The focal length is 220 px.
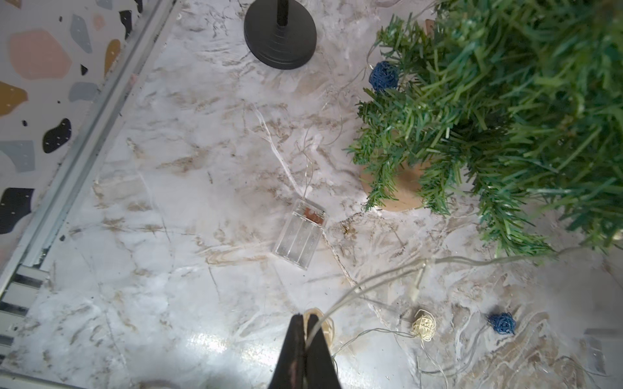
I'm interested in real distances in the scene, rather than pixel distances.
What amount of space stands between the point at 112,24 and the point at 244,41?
19.5 centimetres

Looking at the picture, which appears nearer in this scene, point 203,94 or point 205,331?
point 205,331

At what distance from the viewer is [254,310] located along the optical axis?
0.279 meters

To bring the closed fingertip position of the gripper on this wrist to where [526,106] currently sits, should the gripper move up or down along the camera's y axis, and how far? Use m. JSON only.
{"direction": "up", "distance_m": 0.094}

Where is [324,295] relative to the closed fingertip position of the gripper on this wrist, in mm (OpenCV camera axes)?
(22, 69, 202)

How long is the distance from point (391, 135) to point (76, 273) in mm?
372

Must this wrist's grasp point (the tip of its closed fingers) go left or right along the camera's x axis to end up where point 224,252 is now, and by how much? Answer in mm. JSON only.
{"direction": "left", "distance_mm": 108}

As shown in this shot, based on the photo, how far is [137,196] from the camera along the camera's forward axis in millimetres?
275

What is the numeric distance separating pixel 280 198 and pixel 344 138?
135mm

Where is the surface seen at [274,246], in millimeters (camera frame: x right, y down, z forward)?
(-45, 57, 294)

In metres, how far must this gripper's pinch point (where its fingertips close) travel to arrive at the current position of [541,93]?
0.142

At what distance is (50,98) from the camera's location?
0.280m

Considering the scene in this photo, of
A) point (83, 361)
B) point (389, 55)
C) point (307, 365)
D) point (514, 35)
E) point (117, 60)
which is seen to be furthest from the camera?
point (117, 60)

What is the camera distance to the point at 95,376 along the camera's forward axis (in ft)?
0.783

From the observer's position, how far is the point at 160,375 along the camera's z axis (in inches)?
9.84

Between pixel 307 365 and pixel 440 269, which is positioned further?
pixel 440 269

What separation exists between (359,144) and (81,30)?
0.396 meters

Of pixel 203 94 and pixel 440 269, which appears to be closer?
pixel 203 94

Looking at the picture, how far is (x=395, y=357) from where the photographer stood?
0.990 ft

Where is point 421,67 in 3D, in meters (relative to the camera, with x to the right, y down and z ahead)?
(0.085, -0.094, 0.162)

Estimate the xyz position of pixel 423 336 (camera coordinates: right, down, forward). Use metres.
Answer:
(0.167, 0.181, 0.314)

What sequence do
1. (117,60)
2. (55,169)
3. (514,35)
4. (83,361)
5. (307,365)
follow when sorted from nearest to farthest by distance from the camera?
(307,365) → (514,35) → (83,361) → (55,169) → (117,60)

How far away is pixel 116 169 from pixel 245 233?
179mm

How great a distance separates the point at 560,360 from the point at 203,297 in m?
0.558

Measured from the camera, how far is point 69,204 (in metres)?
0.261

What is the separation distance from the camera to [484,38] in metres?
0.107

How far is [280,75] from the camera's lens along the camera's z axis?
0.339 meters
